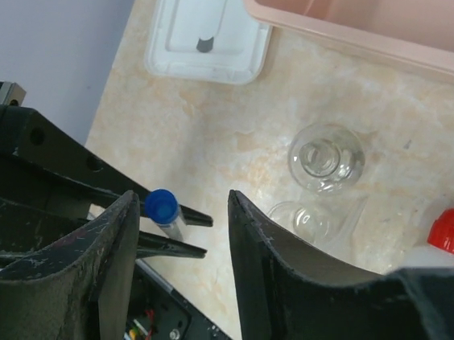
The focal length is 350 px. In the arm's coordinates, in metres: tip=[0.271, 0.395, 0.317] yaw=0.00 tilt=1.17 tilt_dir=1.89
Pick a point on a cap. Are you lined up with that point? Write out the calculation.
Cap: at (160, 204)
Where the gripper would land if lowered vertically: (348, 210)
Offset right in the picture ≈ 0.001 m
Offset up in the picture ≈ -0.004 m
Picture right, in the arm's axes = (cos(yaw), sin(yaw)) = (cos(0.00), sin(0.00)) = (1.000, 0.000)
Picture up, in the arm's axes = (-sin(yaw), cos(yaw)) = (0.000, 1.000)
Move = offset right · picture right + offset up · picture up = 0.001 · (1.000, 0.000) + (-0.004) · (0.000, 1.000) = (0.001, -0.004) m
Target = tip + move = (0.271, 0.395) + (0.001, -0.004) = (0.272, 0.391) m
Length of the move = √(0.001² + (-0.004)²) = 0.004 m
Lined up (within 0.02 m)? 0.004 < 0.02, so yes
